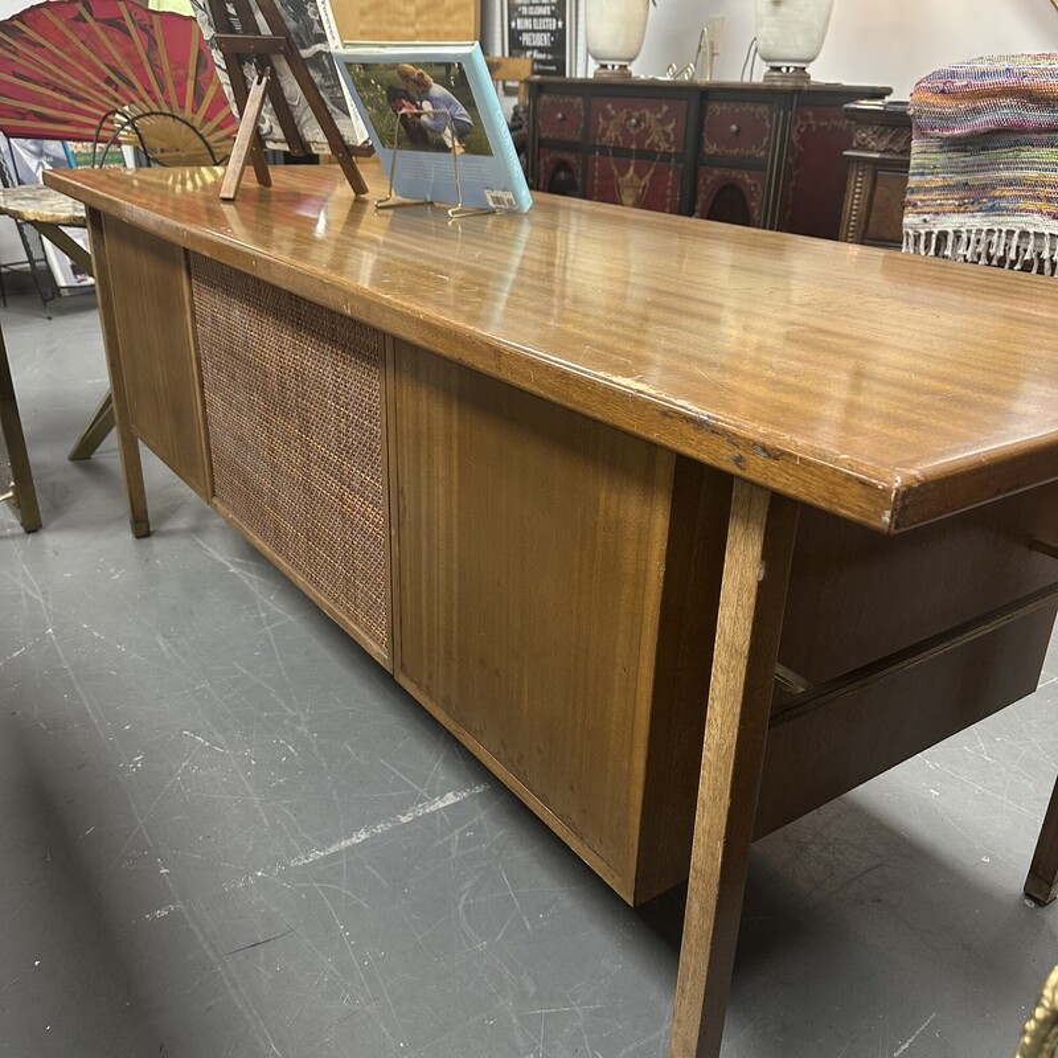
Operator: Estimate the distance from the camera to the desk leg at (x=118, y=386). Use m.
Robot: About 3.09 meters.
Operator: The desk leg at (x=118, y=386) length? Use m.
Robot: It comes to about 0.67 meters.
